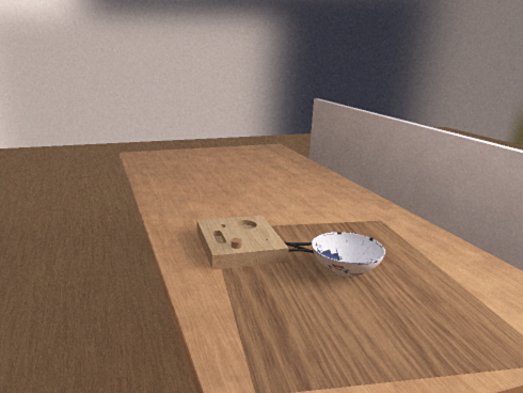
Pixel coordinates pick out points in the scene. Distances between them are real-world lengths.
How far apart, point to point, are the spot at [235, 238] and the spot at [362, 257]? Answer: 263 mm
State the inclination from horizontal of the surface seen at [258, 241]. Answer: 0°
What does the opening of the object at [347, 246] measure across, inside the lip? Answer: 138 mm
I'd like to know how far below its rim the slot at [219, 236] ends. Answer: 13 mm
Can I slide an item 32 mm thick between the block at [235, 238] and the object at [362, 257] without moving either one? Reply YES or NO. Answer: YES
